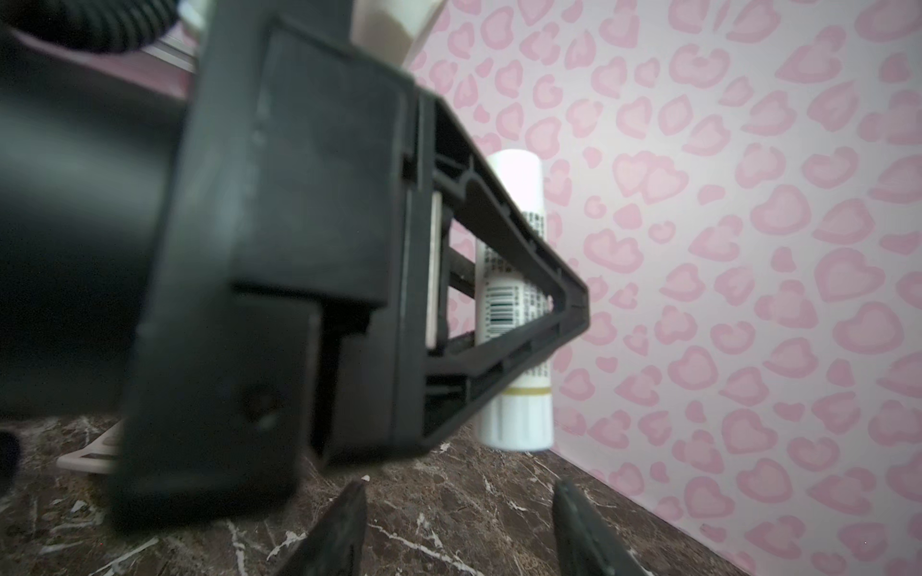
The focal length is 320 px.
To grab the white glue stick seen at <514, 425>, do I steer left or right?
right

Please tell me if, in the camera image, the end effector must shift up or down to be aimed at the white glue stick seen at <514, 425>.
up

